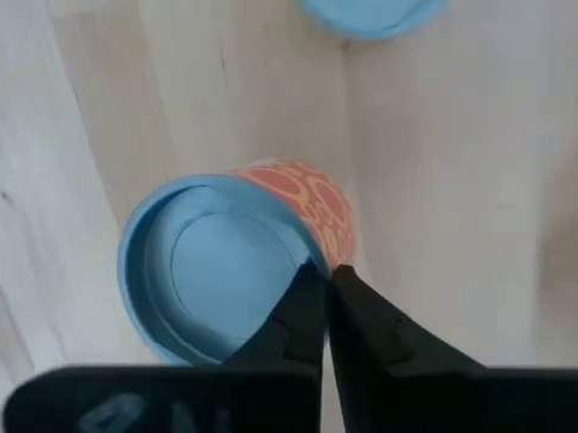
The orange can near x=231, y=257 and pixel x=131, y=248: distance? 3.0 cm
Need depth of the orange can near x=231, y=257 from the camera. 11.7 cm
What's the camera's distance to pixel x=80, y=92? 20.3 cm
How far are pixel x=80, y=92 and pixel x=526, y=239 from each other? 25.0 cm
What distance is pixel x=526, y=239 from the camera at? 20.8 cm
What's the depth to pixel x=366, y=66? 18.6 cm
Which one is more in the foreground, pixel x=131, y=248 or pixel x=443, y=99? Pixel x=131, y=248
